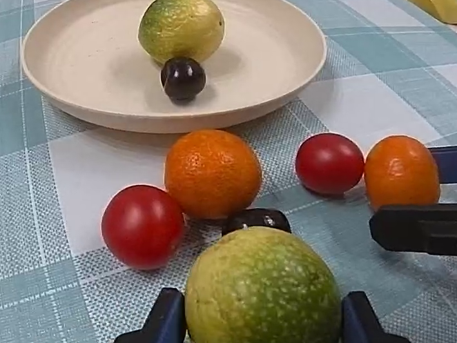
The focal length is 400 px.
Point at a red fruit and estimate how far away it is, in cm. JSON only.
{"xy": [142, 220], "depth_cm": 14.2}
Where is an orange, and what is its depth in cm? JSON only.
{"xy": [214, 174], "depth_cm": 15.5}
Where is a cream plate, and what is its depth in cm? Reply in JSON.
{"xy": [85, 58], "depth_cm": 24.6}
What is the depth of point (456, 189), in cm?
21.6
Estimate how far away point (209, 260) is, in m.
0.114
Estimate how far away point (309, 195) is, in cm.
19.6
